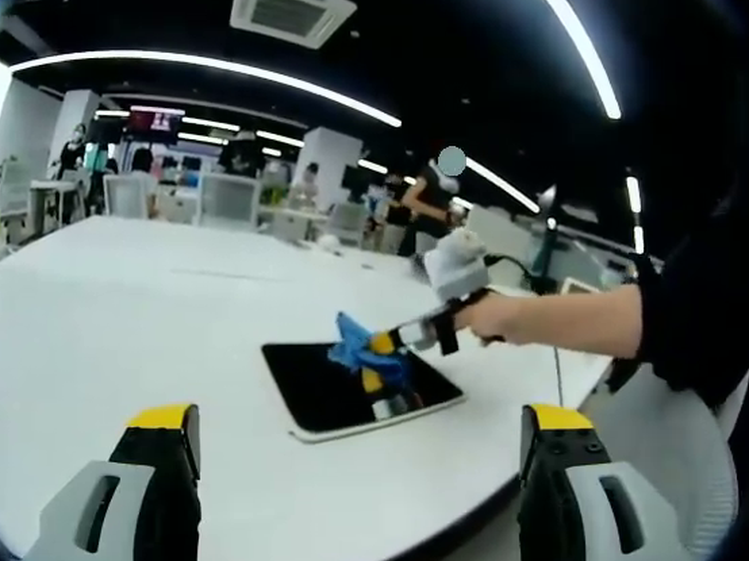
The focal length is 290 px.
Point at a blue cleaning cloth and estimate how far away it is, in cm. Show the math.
Position in the image: (353, 354)
Opposite edges: (342, 339), (407, 374)
Size in the image = sqrt((407 - 342)**2 + (374 - 339)**2) = 74 px
Real size ~ 10.1 cm
Distance = focal length * real size / size in the image = 290 * 10.1 / 74 = 39.6 cm
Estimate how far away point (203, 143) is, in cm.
451.1
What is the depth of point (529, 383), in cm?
41.1
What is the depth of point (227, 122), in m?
4.564
